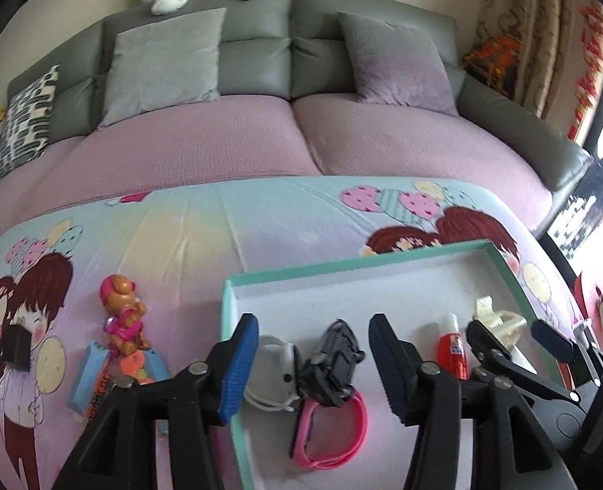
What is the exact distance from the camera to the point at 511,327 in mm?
152

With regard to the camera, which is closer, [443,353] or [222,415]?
[222,415]

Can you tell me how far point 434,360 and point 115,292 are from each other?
0.286 m

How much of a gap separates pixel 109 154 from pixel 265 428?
23.76 inches

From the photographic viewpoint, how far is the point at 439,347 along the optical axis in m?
0.181

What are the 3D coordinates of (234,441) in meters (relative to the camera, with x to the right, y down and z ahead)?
(-0.043, 0.121, 0.120)

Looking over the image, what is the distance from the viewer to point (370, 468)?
12.6 cm

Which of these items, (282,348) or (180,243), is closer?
(282,348)

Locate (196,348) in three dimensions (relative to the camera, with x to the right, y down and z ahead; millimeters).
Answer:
(-89, 86, 190)

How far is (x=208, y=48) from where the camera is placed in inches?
22.98

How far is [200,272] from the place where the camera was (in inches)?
9.40

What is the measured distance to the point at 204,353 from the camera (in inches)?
7.37

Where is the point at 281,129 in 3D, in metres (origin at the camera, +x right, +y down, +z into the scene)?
(-0.045, -0.250, 0.517)

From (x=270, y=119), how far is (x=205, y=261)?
1.454ft

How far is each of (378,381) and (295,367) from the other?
0.073 m

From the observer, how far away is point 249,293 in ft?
0.707

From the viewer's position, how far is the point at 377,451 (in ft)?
0.443

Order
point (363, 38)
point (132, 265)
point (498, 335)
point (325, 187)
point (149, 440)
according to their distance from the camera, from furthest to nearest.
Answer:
1. point (363, 38)
2. point (325, 187)
3. point (132, 265)
4. point (498, 335)
5. point (149, 440)

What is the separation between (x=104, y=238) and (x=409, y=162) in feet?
1.691

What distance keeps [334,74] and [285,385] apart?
2.972ft

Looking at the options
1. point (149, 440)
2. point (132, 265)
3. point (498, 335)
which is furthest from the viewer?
point (132, 265)

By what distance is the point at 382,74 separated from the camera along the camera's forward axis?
0.639 meters

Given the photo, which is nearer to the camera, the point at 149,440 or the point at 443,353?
the point at 149,440
